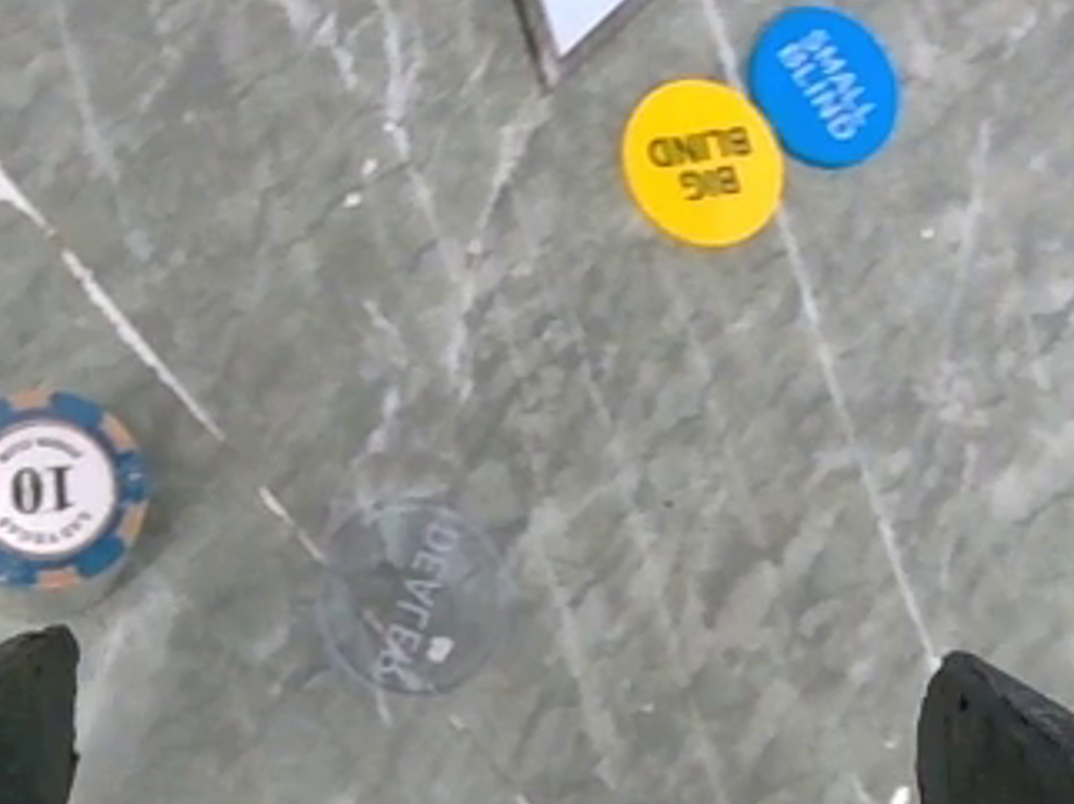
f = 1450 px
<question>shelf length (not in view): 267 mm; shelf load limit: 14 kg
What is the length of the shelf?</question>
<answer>The shelf is 267 mm long.</answer>
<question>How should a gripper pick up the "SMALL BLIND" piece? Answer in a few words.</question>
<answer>Grip its opposite edges, close gently</answer>
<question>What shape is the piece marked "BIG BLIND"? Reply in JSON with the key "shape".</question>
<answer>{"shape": "round"}</answer>
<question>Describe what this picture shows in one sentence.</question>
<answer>A yellow "BIG BLIND" disc, a blue "SMALL BLIND" disc, a clear "DEALER" disc and part of a poker chip marked 10 lie on a grey-green marbled surface, with dark gripper tips at the lower edges.</answer>
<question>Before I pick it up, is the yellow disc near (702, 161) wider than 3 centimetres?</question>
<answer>yep</answer>
